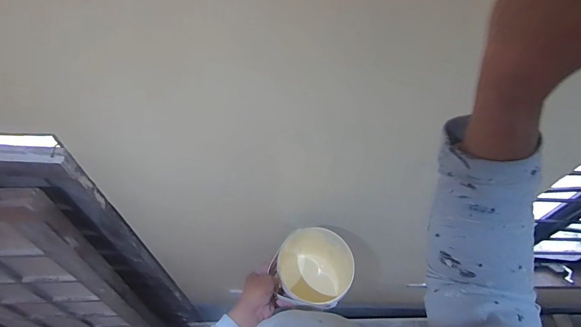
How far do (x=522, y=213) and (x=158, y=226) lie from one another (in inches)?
39.19

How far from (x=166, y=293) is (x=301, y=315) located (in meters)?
0.94

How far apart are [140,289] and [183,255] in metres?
0.29

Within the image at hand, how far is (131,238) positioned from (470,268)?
0.83 meters

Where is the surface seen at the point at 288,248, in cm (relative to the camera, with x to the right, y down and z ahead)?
(-0.5, 23.2, 83.5)

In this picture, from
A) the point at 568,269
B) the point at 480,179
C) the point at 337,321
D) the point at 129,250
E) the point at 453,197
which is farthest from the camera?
the point at 568,269

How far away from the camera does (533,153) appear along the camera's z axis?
22.3cm

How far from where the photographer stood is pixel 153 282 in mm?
1152

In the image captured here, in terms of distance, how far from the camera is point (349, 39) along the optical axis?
0.72 meters

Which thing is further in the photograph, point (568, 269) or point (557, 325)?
point (557, 325)

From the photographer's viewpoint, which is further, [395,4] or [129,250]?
[129,250]

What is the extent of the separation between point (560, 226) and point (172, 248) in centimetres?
136.7

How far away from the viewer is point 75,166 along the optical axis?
0.60m

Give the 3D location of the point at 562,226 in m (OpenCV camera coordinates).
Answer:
(0.960, 0.221, 1.079)

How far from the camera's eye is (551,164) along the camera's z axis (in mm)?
653

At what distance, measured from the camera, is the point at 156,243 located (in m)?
1.04

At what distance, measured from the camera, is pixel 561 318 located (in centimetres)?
167.7

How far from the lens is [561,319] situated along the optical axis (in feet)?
5.50

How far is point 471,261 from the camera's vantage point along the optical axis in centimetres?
30.2

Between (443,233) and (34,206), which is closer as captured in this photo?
(443,233)

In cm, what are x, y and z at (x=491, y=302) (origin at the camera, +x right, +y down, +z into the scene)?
(19.2, 13.3, 29.2)

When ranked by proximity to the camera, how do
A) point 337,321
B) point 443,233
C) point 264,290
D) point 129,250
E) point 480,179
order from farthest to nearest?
point 129,250, point 264,290, point 337,321, point 443,233, point 480,179

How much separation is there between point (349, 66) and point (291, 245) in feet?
1.59
